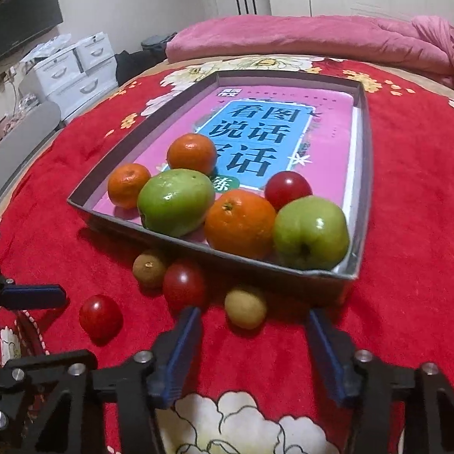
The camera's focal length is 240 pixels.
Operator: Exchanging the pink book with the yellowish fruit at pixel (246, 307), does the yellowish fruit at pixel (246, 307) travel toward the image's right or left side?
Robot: Right
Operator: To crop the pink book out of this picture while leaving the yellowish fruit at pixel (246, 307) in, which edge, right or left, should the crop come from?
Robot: Right
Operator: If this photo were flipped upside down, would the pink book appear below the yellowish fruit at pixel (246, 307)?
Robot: Yes
